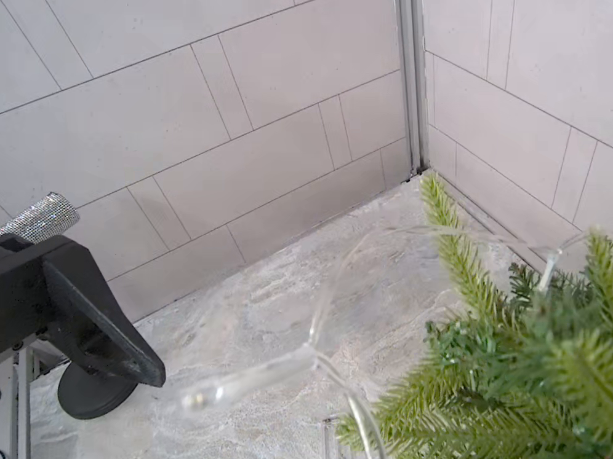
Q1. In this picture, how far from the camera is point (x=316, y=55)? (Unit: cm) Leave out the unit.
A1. 65.1

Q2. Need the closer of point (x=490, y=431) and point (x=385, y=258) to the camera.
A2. point (x=490, y=431)

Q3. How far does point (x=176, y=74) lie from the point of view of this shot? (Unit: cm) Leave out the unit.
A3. 60.5

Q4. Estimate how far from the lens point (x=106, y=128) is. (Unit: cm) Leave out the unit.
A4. 61.2

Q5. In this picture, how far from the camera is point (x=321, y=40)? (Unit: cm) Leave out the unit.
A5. 64.2

